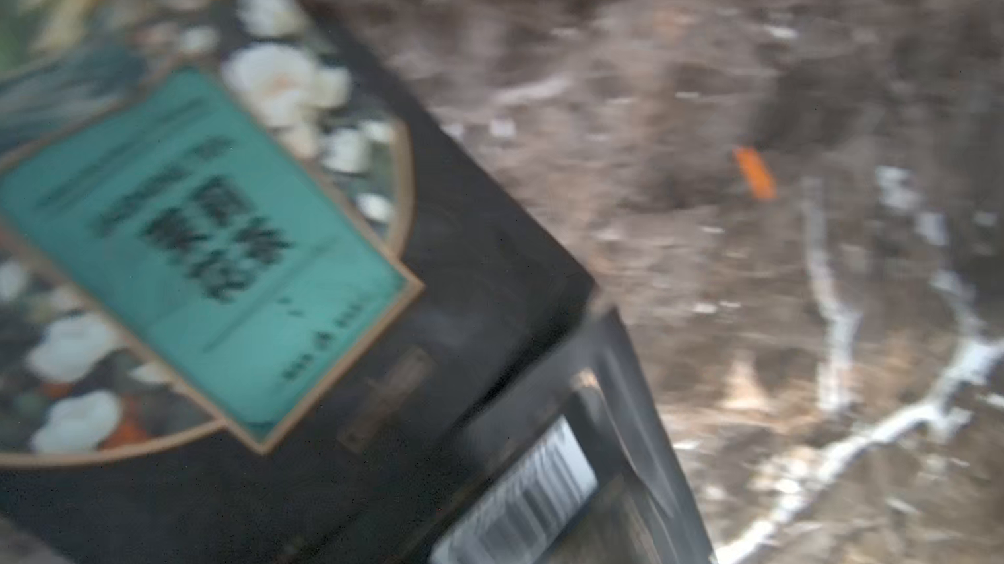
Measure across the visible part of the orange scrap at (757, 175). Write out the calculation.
Actual size ≈ 1.6 cm
Edges: (742, 147), (770, 199)
Size in pixels = sqrt((770 - 742)^2 + (199 - 147)^2) = 59 px
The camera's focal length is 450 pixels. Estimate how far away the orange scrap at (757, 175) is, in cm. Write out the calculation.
Distance from the camera = focal length * actual size / size in pixels = 450 * 1.6 / 59 = 12.2 cm
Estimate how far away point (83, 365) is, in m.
0.062
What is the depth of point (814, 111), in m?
0.128
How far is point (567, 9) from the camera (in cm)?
10.3
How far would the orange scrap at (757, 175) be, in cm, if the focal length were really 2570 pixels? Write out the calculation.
Distance from the camera = focal length * actual size / size in pixels = 2570 * 1.6 / 59 = 69.7 cm
